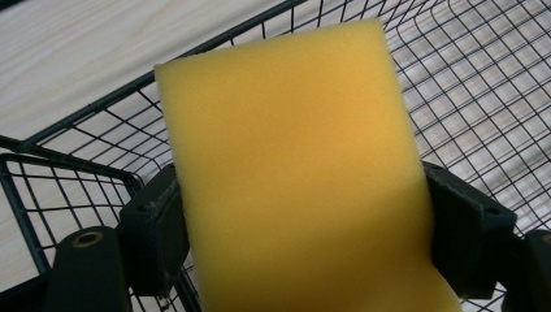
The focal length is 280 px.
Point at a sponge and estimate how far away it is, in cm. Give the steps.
Location: (308, 211)
Opposite edges: (185, 210), (420, 163)
Apparent span = √((420 − 185)² + (210 − 163)²) = 240 px
Real span ≈ 6.7 cm
Depth = focal length × real span ÷ apparent span = 280 × 6.7 ÷ 240 = 7.8 cm
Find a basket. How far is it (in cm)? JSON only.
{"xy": [469, 46], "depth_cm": 17.7}
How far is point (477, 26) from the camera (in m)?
0.18
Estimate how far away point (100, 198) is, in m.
0.17
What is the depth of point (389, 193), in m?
0.08
